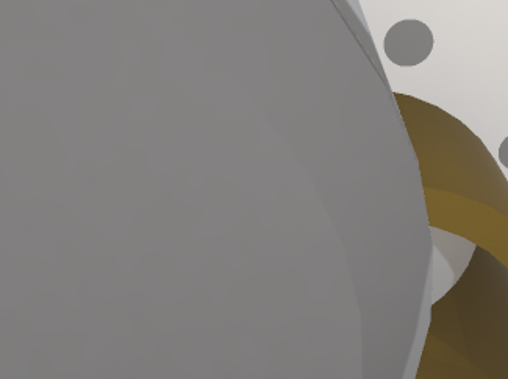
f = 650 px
Input: How big is the gap between the gripper tips and the can at <88, 141>?
(1) 107 millimetres (2) 172 millimetres
Output: (1)
